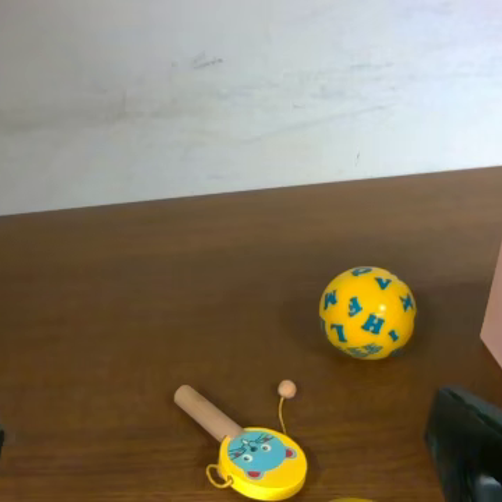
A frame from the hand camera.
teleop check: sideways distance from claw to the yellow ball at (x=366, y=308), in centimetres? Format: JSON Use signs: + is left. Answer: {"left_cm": -10.2}
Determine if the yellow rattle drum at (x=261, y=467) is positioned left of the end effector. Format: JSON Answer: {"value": false}
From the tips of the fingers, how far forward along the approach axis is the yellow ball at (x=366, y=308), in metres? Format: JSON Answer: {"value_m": 0.194}
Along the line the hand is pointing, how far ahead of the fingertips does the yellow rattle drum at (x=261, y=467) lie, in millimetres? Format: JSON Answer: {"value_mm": 102}
